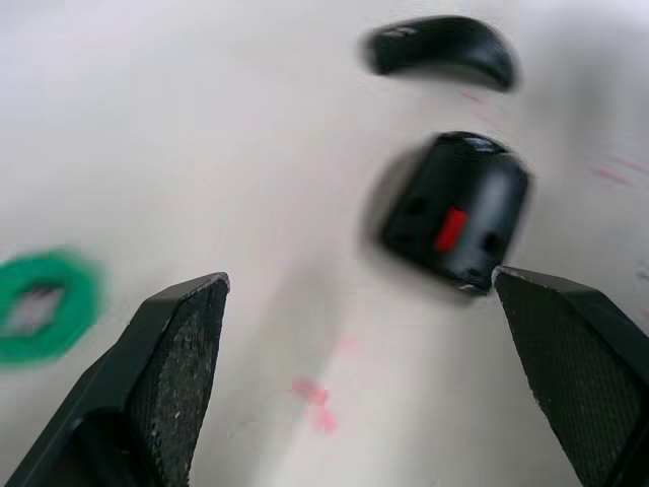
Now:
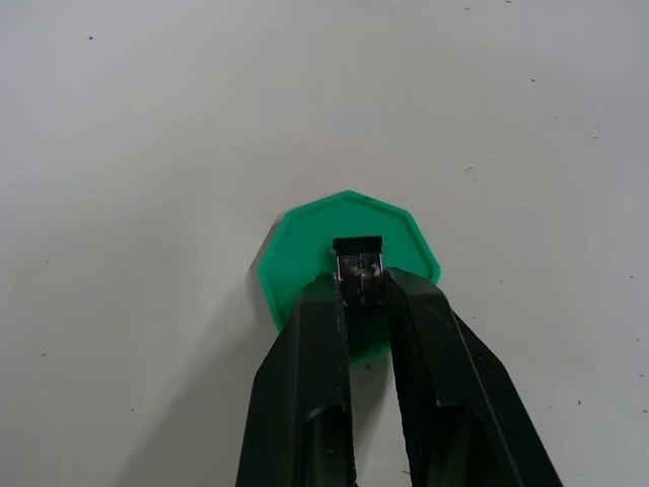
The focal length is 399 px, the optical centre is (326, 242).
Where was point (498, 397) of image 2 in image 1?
on the gripper
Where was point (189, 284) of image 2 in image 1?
out of view
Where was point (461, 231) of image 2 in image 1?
[132, 288]
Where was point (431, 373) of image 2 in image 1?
on the gripper
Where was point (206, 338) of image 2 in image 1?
out of view
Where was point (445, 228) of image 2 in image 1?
[121, 284]
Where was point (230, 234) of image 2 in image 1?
out of view
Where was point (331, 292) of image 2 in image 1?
on the gripper
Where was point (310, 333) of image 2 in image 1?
on the gripper
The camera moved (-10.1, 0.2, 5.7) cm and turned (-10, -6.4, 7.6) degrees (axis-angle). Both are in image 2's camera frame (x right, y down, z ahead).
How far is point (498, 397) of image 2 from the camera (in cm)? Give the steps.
Match in image 1: it moves with the camera, so can't triangulate
Depth by eye ≈ 6.1 cm
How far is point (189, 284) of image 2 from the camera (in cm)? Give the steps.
Match in image 1: out of view, so can't triangulate
Depth by eye ≈ 11.4 cm
